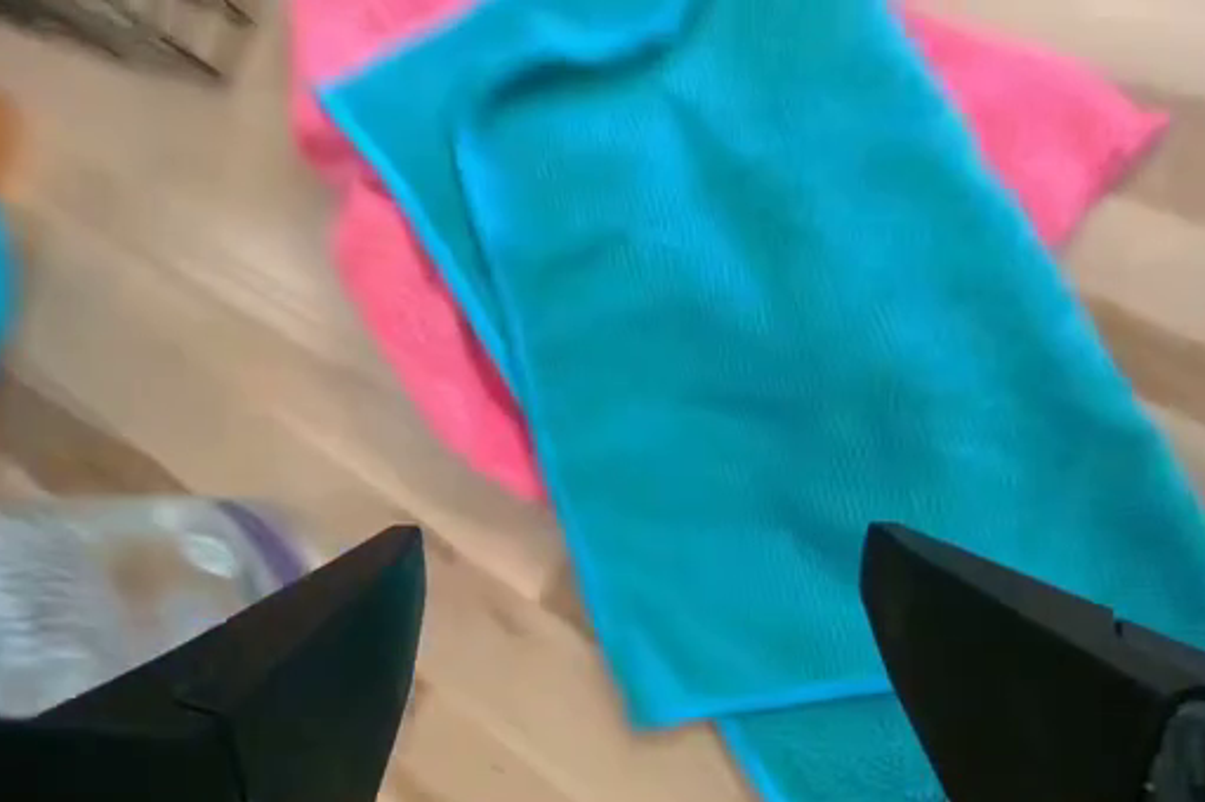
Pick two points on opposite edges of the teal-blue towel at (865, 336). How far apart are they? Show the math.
Real size ≈ 14.1 cm
Edges: (555, 501), (1041, 244)
Apparent size = √((1041 - 555)² + (501 - 244)²) = 550 px
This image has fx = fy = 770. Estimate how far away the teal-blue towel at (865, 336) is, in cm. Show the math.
Distance = focal length × real size / apparent size = 770 × 14.1 / 550 = 19.7 cm
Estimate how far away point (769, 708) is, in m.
0.210
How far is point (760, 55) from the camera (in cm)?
20.4
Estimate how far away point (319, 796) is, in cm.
7.4
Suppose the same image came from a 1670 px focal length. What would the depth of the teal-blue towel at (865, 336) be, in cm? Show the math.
Distance = focal length × real size / apparent size = 1670 × 14.1 / 550 = 42.8 cm
